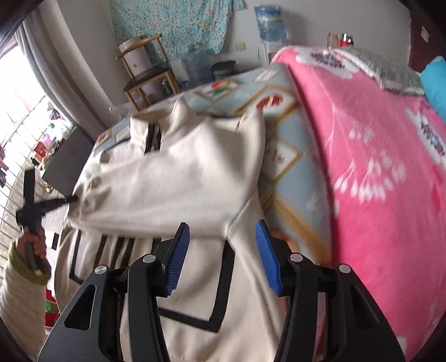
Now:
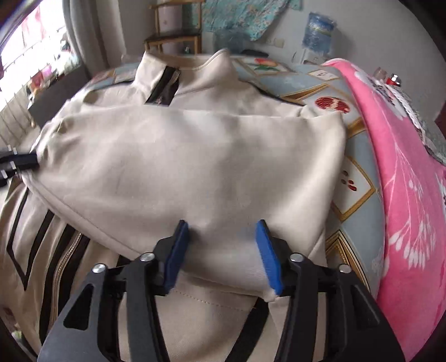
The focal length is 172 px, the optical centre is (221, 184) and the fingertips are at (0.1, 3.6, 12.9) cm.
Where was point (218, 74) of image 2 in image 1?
[181, 117]
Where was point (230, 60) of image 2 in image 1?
[186, 102]
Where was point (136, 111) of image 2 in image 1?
[141, 160]
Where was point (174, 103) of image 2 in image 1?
[162, 147]
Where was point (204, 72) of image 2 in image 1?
[173, 118]
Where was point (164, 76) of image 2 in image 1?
[149, 131]
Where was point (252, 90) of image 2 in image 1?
[207, 120]
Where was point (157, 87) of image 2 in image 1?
[148, 139]
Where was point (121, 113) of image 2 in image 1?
[132, 164]
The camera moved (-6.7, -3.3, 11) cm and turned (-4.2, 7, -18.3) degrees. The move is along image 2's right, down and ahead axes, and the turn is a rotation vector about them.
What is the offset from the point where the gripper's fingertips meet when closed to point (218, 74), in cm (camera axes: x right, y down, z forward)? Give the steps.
In image 1: (181, 117)
Lens distortion: large, but it mostly cancels out here
Corrected for the turn = (181, 117) rotated by (4.2, -7, 18.3) degrees = (184, 87)
Parallax in x = 184 − 218 = -34 px
Pixels from centre = 184 − 221 = -37 px
Depth = (focal length × move right − pixels from centre × move ahead) / parallax = (172 × (-6.7) − (-37) × 11) / (-34) = (-1152.4 − (-407)) / (-34) = -745.4 / (-34) = 21.9 cm
Right of the camera ≈ -0.3 cm
Down from the camera ≈ -16.4 cm
Offset = (right, down, depth) − fingertips = (-0.3, -16.4, 21.9) − (0.1, 3.6, 12.9) = (-0.4, -20.0, 9.0) cm
Between the fingers? no
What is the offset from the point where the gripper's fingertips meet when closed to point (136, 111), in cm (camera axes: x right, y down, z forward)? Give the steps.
In image 1: (141, 160)
Lens distortion: too large to triangulate
Depth ≈ 18.9 cm
Right of the camera ≈ -11.0 cm
Down from the camera ≈ -9.4 cm
Offset = (right, down, depth) − fingertips = (-11.0, -9.4, 18.9) − (0.1, 3.6, 12.9) = (-11.1, -13.0, 6.0) cm
Between the fingers? no
